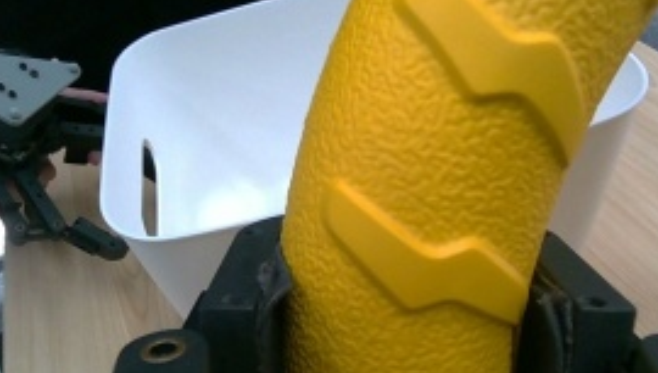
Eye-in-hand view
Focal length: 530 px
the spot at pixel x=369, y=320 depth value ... 2.9 in.
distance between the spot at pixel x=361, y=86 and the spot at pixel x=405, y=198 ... 0.6 in.
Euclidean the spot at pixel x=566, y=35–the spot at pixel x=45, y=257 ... 17.9 in.
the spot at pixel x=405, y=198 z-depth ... 2.7 in.
